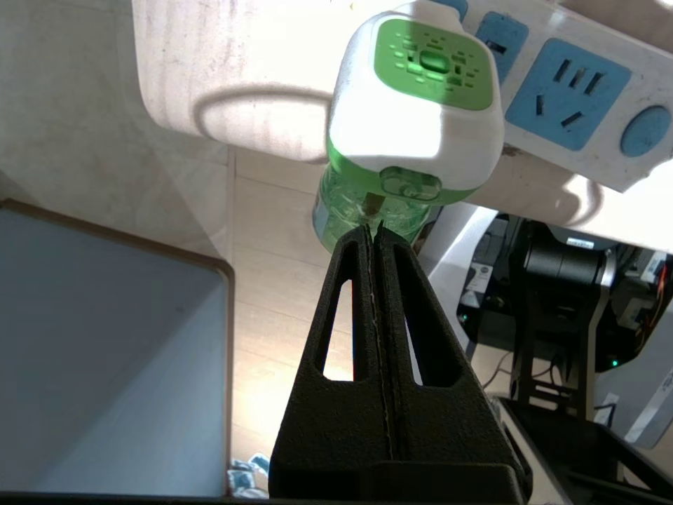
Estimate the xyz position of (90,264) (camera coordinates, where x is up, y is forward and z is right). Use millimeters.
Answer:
(-34, 1271, -682)

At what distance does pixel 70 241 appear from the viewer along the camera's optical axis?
1342 millimetres

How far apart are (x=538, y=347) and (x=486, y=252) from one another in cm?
18.9

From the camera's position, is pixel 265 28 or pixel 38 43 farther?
pixel 38 43

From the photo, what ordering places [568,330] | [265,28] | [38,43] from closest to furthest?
1. [265,28]
2. [568,330]
3. [38,43]

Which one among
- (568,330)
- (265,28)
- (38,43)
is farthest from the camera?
(38,43)

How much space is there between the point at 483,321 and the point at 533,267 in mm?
241

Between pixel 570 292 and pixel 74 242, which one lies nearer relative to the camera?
pixel 570 292

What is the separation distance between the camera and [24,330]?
1047mm

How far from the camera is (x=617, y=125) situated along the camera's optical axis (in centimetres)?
19.7

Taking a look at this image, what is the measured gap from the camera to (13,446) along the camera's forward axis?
82.2 centimetres

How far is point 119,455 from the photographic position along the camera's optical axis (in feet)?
3.233

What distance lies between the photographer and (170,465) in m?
1.272

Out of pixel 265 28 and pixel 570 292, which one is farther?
pixel 570 292

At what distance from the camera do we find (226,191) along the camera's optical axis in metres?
1.220

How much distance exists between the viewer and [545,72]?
7.45 inches

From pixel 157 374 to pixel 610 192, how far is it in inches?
41.17

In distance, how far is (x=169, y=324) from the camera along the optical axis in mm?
1130

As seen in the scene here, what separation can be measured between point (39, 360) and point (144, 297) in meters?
0.278

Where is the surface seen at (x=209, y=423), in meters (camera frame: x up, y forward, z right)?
(-0.556, 1.492, -0.411)

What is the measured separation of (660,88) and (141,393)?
1069 mm

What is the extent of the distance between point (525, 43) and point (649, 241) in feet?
0.439

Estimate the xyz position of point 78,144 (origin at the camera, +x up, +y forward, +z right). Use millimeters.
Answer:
(301, 1286, -722)
